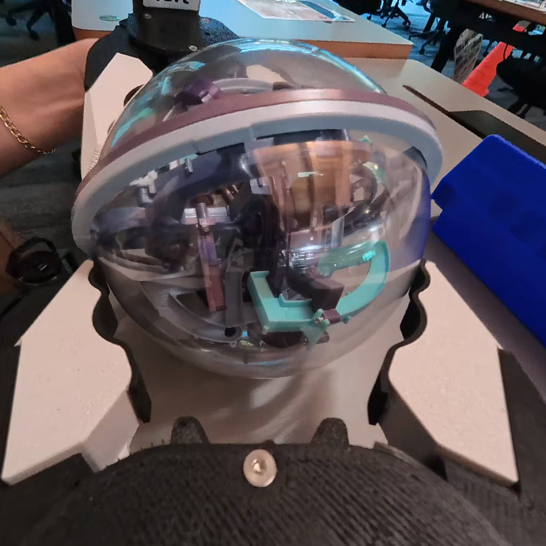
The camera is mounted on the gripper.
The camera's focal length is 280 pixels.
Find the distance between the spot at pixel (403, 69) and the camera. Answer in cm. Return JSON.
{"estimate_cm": 66.3}

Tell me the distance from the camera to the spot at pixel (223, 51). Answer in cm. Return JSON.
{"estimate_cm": 10.3}

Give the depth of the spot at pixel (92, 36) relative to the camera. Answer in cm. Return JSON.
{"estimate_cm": 46.9}

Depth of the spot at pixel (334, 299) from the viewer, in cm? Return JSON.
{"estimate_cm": 10.5}

